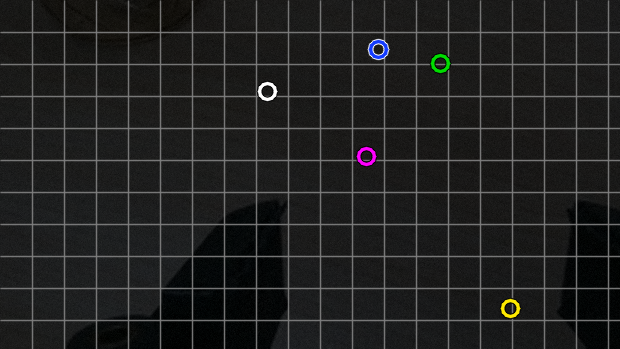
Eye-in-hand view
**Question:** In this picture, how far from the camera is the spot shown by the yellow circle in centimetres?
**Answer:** Approx. 14.9 cm.

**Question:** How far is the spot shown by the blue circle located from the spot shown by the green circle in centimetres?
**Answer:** Approx. 2.9 cm.

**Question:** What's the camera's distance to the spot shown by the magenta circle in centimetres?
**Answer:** Approx. 19.1 cm.

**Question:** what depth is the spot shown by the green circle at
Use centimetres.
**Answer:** Approx. 21.8 cm.

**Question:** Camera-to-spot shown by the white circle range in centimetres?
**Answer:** Approx. 21.5 cm.

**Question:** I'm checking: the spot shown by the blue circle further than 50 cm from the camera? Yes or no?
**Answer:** No.

